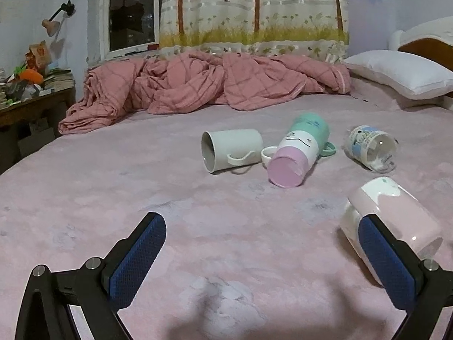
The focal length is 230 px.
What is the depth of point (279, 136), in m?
0.641
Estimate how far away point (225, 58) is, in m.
1.173
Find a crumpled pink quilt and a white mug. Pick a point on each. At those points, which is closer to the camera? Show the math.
Crumpled pink quilt: at (202, 86), depth ≈ 102.9 cm
White mug: at (230, 149), depth ≈ 43.0 cm
Comparison: 43.0 < 102.9
Closer: white mug
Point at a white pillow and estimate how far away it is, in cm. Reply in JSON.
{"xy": [403, 73], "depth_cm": 84.0}
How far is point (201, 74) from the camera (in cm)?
106.4
